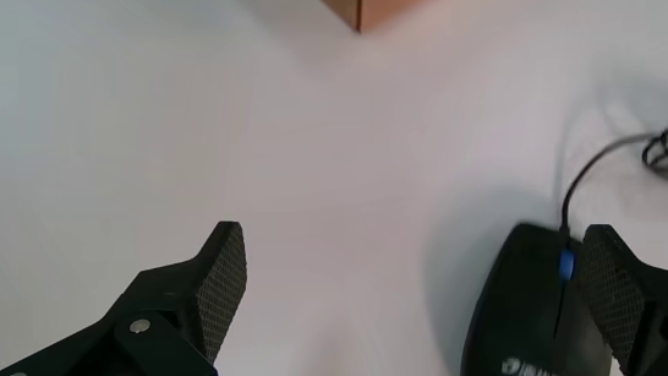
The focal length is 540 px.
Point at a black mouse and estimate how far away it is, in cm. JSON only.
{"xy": [537, 354], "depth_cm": 21.9}
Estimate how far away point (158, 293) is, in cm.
10.9
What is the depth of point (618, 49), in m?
0.350
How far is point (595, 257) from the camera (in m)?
0.141
